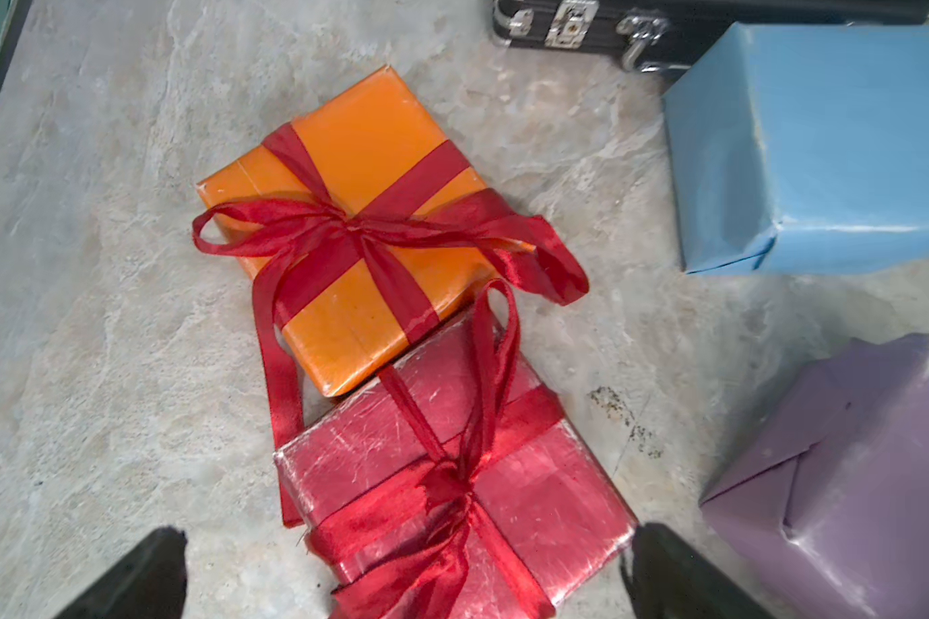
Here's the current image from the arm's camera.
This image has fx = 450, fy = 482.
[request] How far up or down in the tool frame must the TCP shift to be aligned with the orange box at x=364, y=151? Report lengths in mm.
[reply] up: 35
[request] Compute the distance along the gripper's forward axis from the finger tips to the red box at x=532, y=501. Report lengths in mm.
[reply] 89
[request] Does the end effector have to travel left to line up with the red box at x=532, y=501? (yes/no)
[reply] no
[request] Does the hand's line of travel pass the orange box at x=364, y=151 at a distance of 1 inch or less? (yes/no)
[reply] no
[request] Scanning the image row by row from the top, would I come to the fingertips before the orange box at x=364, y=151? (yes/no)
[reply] no
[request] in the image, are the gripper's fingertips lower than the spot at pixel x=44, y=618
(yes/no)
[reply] no
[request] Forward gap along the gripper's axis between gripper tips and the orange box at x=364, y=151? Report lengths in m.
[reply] 0.199
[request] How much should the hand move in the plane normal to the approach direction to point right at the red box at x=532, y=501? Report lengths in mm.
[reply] right: 61, down: 99
